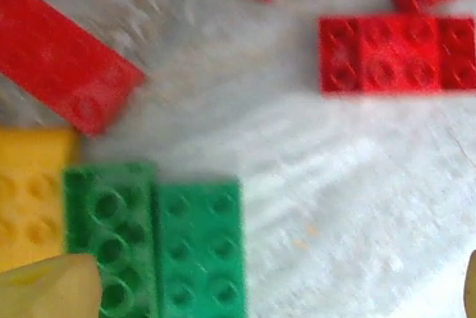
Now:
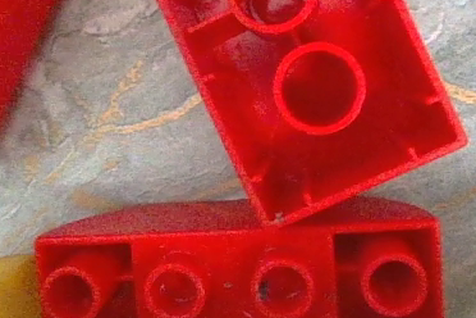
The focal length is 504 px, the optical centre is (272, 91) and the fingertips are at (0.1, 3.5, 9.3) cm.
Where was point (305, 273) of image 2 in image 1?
[432, 28]
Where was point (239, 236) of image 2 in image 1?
[404, 15]
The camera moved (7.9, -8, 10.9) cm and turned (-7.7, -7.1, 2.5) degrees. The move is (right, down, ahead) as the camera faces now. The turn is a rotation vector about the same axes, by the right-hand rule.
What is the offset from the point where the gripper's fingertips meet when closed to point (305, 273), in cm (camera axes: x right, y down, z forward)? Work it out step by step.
In image 1: (432, 28)
Lens distortion: small
Without the rotation = (432, 28) rotated by (7.7, 7.1, -2.5) degrees = (505, -56)
Disparity in y = -56 - 273 = -329 px
Pixels from centre = -56 - 91 = -147 px
Depth = (focal length × move down - pixels from centre × move ahead) / disparity = (504 × (-8) - (-147) × 10.9) / (-329) = (-4032 - (-1602.3)) / (-329) = -2429.7 / (-329) = 7.4 cm
Right of the camera = (x - centre x) × depth / focal length = (305 - 272) × 7.4 / 504 = 0.5 cm
Down from the camera = (y - centre y) × depth / focal length = (273 - 91) × 7.4 / 504 = 2.7 cm
Offset = (right, down, depth) - fingertips = (0.5, 2.7, 7.4) - (0.1, 3.5, 9.3) = (0.4, -0.8, -1.9) cm
Between the fingers? maybe
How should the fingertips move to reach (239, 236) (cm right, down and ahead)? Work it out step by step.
In image 1: (404, 15)
Lens distortion: small
Without the rotation = (404, 15) rotated by (7.7, 7.1, -2.5) degrees = (474, -69)
Disparity in y = -69 - 236 = -305 px
Pixels from centre = -69 - 91 = -160 px
Depth = (focal length × move down - pixels from centre × move ahead) / disparity = (504 × (-8) - (-160) × 10.9) / (-305) = (-4032 - (-1744)) / (-305) = -2288 / (-305) = 7.5 cm
Right of the camera = (x - centre x) × depth / focal length = (239 - 272) × 7.5 / 504 = -0.5 cm
Down from the camera = (y - centre y) × depth / focal length = (236 - 91) × 7.5 / 504 = 2.2 cm
Offset = (right, down, depth) - fingertips = (-0.5, 2.2, 7.5) - (0.1, 3.5, 9.3) = (-0.6, -1.3, -1.8) cm
Between the fingers? no
